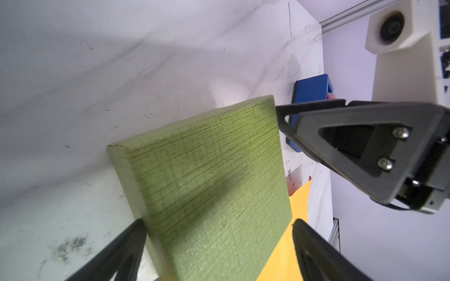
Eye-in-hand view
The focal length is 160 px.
Q: Which ways, and how much each, should the gripper shift so its fingertips land on the gift box at pixel x=206, y=182? Answer in m. Round it. Format: JSON Use signs: + is left and up and forward.
A: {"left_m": 0.01, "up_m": 0.02, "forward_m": 0.01}
Q: How distant is the tape dispenser at pixel x=309, y=89 from the gripper fingertips? Answer in m. Round it. Format: JSON
A: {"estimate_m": 0.35}
